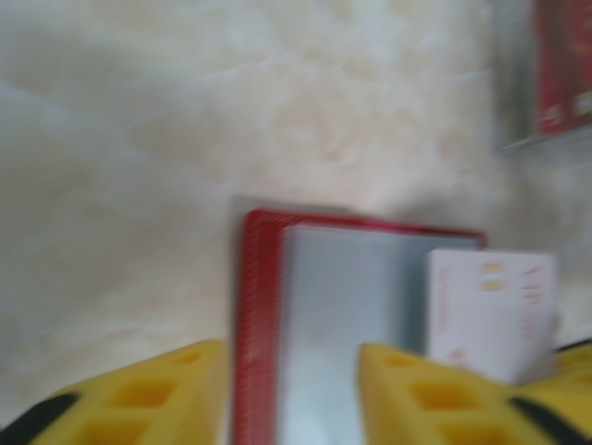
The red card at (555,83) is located 22 centimetres from the end effector's fingertips.
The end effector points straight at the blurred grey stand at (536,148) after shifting 16 centimetres to the right and 2 centimetres up.
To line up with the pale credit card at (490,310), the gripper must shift right.
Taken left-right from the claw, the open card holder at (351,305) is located 3 centimetres to the right.
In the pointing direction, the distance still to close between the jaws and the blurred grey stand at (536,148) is 16 centimetres.
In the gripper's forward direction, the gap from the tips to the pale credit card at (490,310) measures 5 centimetres.
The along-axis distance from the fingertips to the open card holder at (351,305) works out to 6 centimetres.
